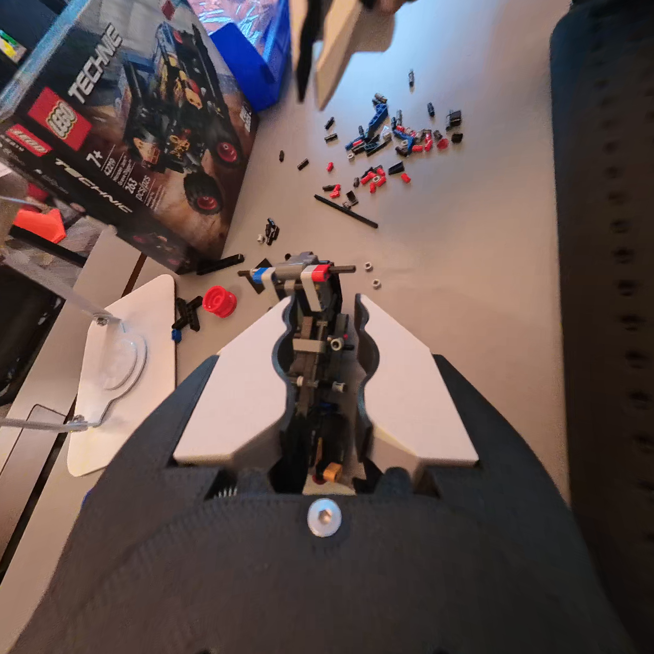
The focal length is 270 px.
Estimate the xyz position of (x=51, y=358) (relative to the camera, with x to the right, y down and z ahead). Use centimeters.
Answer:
(-42.8, 4.9, 42.6)

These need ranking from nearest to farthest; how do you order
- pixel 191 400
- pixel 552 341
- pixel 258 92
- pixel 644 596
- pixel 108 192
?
pixel 191 400 → pixel 644 596 → pixel 552 341 → pixel 108 192 → pixel 258 92

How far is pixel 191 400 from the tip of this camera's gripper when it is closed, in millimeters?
91

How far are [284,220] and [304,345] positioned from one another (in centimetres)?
20.4

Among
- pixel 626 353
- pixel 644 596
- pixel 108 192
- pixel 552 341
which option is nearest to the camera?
pixel 644 596

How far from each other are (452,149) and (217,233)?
10.83 inches

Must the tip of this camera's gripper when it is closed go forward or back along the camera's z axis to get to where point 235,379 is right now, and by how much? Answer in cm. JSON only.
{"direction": "back", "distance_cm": 6.8}

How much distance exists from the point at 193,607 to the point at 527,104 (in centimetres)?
38.1

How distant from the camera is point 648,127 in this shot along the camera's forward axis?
0.184 metres

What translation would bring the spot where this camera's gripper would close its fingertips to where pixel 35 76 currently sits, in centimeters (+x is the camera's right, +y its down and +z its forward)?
(-20.6, -16.1, 4.2)

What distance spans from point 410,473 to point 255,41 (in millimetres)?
542

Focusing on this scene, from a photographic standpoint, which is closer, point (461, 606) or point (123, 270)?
point (461, 606)

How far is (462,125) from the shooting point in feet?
0.891

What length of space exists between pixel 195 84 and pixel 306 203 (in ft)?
0.608

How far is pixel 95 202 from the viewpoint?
0.254m

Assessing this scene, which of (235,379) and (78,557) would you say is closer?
(78,557)

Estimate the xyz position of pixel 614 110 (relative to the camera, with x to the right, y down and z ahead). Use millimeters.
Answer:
(207, -156, 198)

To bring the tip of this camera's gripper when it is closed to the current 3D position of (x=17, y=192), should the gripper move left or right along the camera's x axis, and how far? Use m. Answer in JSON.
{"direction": "left", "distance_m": 0.281}

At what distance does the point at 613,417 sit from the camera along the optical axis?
14.5 centimetres

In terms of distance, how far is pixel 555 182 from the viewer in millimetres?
215

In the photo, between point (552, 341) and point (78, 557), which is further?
point (552, 341)

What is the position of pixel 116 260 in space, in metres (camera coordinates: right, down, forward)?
(-0.347, -0.109, 0.452)

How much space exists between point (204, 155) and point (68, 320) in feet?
1.164

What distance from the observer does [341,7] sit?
0.178 meters

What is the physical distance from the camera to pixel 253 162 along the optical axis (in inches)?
15.44

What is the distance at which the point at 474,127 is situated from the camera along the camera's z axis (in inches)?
10.42

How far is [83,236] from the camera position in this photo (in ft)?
7.543
